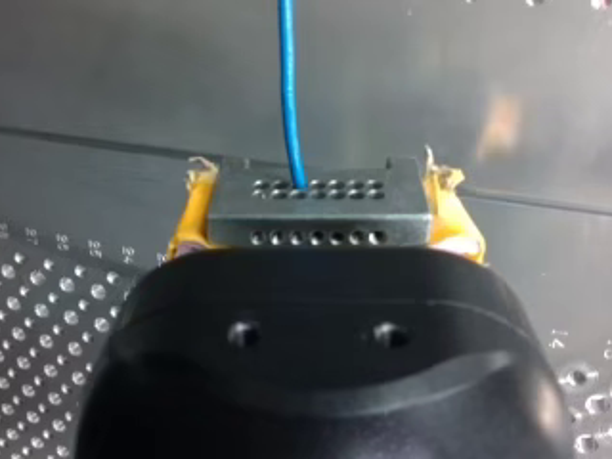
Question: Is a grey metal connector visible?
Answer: Yes.

